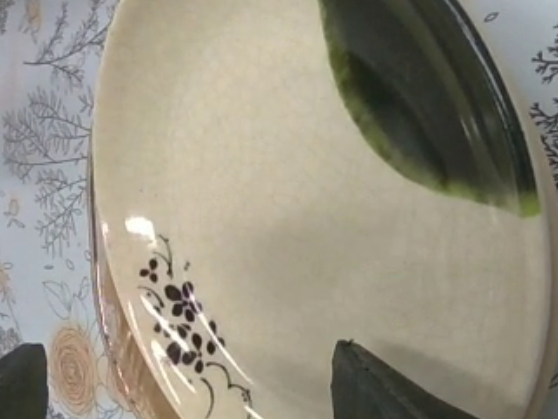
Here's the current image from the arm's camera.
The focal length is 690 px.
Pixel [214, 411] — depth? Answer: Along the camera's viewing axis, pixel [214, 411] is 20.4 centimetres out.
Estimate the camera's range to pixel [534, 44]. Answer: In camera coordinates, pixel [534, 44] has a depth of 15.8 centimetres.
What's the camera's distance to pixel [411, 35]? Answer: Relative to the camera, pixel [411, 35] sits at a depth of 12.9 centimetres.
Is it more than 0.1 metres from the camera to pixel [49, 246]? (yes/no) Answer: yes
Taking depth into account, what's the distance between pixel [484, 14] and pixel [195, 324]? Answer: Pixel [484, 14] and pixel [195, 324] are 11.9 centimetres apart.
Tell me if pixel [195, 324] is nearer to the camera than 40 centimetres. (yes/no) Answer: yes
